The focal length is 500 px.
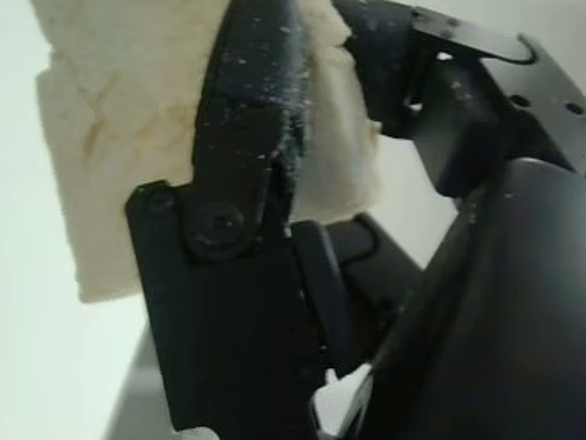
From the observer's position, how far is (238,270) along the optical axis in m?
0.078

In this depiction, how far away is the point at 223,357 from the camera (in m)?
0.074

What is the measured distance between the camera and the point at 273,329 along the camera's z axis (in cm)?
7.5

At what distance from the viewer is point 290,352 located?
74 millimetres

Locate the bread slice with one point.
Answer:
(155, 65)
